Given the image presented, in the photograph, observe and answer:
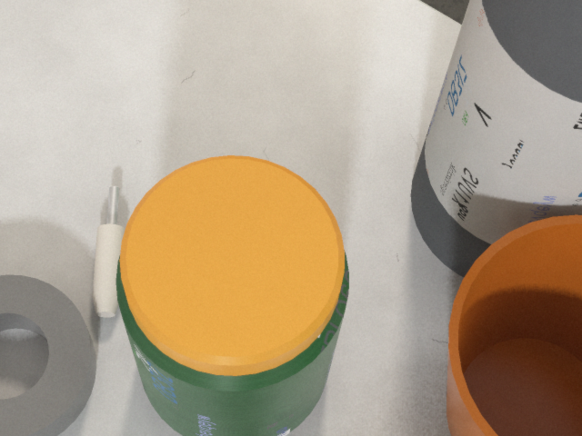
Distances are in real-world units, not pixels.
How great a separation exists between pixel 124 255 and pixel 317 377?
8.2cm

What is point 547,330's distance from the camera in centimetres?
44.3

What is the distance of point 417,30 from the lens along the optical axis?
506 millimetres

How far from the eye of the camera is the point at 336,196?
47.4cm

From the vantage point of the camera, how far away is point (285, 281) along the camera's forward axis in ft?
1.120

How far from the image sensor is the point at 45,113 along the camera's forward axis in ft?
1.587

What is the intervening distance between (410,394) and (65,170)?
0.534ft

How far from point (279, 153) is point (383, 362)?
0.314 ft

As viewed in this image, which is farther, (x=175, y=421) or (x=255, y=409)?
(x=175, y=421)

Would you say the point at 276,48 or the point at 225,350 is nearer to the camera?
the point at 225,350

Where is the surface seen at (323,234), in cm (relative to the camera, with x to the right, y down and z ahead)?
(0.9, 0.5, 34.7)

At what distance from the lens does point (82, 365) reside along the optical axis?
1.392ft

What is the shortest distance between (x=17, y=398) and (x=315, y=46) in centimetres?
19.2

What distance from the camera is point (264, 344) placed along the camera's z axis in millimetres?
334

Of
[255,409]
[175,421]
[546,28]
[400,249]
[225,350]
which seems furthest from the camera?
[400,249]

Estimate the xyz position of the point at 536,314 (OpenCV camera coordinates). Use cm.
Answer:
(9.0, 3.5, 43.4)

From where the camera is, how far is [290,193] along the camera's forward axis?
0.352 meters
